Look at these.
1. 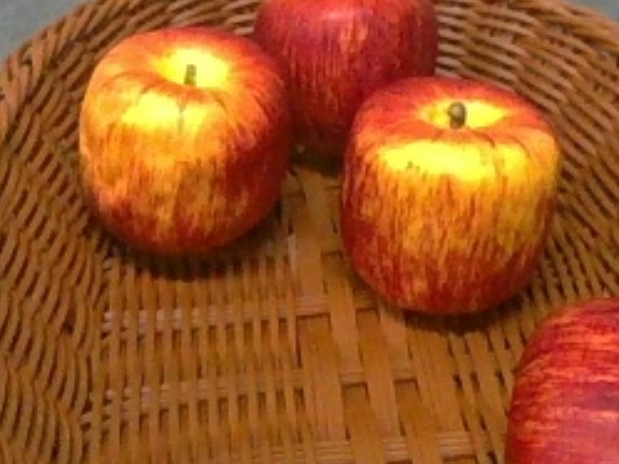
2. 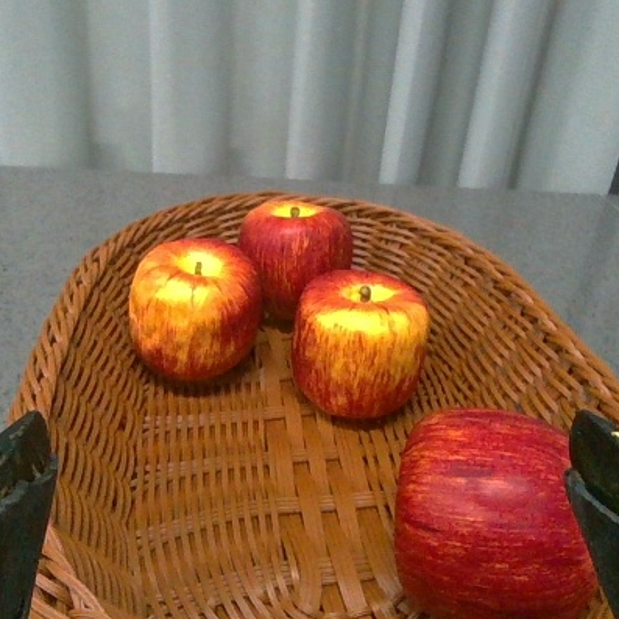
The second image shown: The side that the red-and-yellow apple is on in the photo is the left.
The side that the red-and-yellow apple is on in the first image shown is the left.
